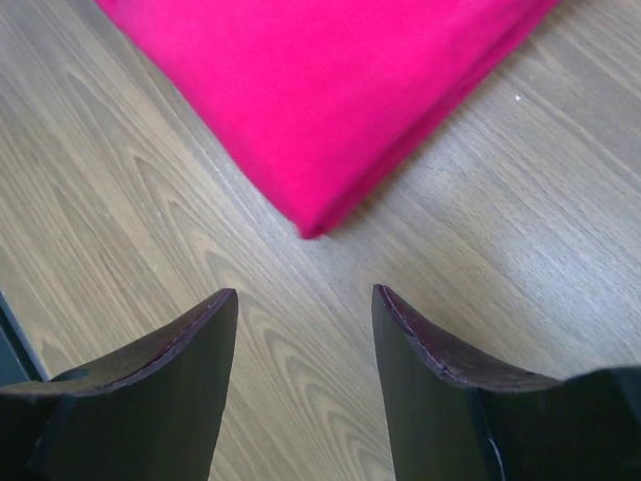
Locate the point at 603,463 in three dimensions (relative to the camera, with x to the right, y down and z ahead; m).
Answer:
(0.023, 0.018, 0.034)

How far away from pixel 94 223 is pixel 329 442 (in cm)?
23.0

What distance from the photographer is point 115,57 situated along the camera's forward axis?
302mm

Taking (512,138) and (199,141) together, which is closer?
(512,138)

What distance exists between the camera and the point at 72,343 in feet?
1.053

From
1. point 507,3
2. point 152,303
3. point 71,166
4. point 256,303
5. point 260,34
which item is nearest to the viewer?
point 507,3

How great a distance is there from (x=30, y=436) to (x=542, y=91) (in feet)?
0.752

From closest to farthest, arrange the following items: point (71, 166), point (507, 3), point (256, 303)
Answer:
point (507, 3), point (256, 303), point (71, 166)

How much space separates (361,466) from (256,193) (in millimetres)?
172

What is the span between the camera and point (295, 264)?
25.0 cm

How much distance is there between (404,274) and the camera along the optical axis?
0.226 metres

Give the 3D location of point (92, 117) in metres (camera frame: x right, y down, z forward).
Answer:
(-0.172, -0.093, 0.311)

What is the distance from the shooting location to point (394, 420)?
109mm

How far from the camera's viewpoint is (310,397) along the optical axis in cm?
24.7

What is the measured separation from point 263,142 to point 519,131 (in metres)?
0.129

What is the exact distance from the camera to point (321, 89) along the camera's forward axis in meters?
0.211

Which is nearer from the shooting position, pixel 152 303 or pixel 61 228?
pixel 152 303

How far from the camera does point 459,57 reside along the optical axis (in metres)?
0.197

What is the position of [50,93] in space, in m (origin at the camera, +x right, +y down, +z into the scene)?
(-0.216, -0.117, 0.328)

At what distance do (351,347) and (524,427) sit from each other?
19.5cm

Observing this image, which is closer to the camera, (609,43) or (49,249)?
(609,43)

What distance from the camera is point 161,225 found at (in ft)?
0.943

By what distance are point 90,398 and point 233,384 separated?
226 mm
